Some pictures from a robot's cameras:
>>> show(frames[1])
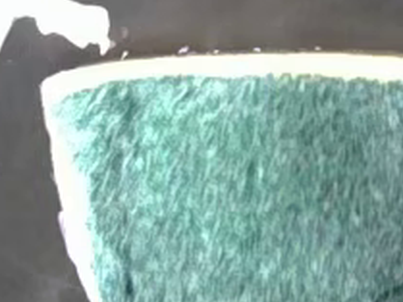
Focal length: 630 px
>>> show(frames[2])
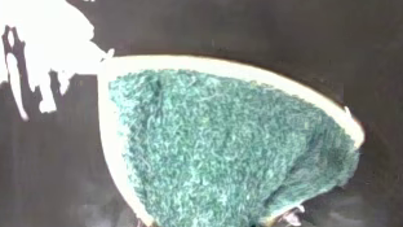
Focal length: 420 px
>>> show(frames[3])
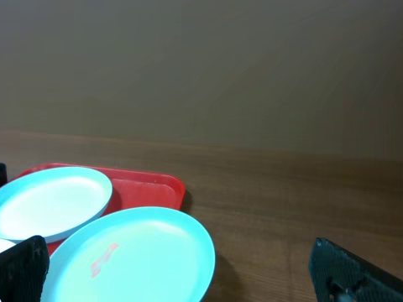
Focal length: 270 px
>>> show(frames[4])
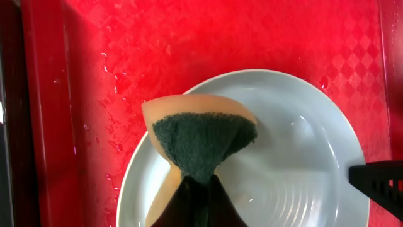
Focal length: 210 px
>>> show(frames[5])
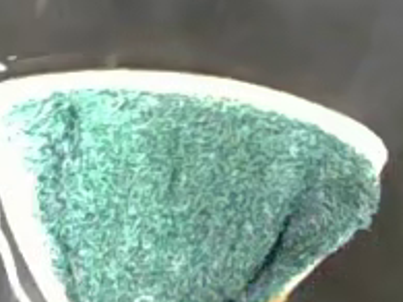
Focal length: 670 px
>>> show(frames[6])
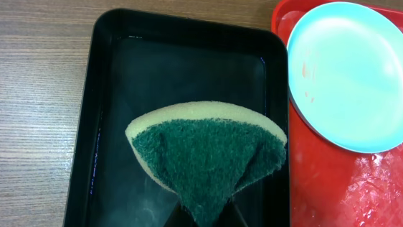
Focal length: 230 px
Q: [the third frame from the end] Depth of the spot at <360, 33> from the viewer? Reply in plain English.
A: The spot at <360, 33> sits about 18.9cm away.
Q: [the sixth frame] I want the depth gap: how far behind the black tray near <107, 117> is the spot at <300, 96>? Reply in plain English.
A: Just about 3.9cm.
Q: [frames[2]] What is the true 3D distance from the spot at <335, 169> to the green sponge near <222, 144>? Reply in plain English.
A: Around 3.1cm.
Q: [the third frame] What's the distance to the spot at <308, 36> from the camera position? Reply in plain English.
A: The depth is 51.9cm.
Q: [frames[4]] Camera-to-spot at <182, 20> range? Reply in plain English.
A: The spot at <182, 20> sits about 14.5cm away.
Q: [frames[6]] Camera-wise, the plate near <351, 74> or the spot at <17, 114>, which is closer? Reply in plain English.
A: The spot at <17, 114> is in front.
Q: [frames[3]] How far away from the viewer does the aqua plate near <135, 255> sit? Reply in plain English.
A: 31.5cm, roughly.
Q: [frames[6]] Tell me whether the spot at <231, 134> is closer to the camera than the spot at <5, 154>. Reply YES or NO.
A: YES
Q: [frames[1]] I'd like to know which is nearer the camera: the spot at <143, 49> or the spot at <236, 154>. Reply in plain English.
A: The spot at <236, 154> is closer to the camera.
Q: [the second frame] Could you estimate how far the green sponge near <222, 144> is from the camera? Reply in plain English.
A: Its depth is about 8.6cm.
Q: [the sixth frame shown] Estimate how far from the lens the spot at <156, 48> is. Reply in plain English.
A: 25.4cm, roughly.
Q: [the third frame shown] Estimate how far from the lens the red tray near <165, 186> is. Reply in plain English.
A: The depth is 46.7cm.
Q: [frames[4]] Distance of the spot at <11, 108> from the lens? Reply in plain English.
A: The camera is 8.9cm from the spot at <11, 108>.
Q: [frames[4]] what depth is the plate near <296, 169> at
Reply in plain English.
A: 16.4cm, roughly.
